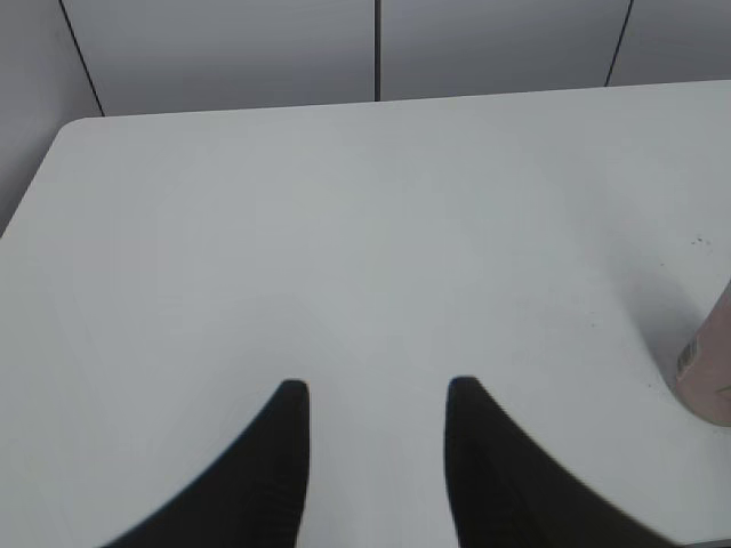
<question>Tell me the distance between the camera and the bottle at pixel (711, 368). No need to be exact.</question>
<answer>370 mm</answer>
<question>am i left of the bottle at pixel (711, 368)
Reply YES or NO.</question>
<answer>YES</answer>
